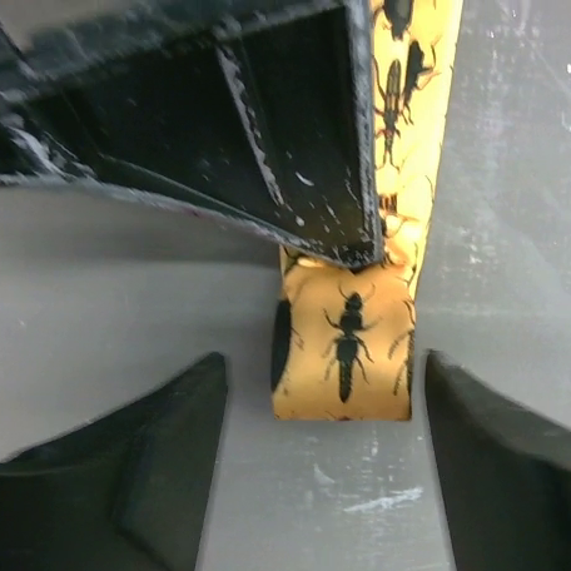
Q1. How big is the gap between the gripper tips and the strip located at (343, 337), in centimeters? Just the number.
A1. 2.3

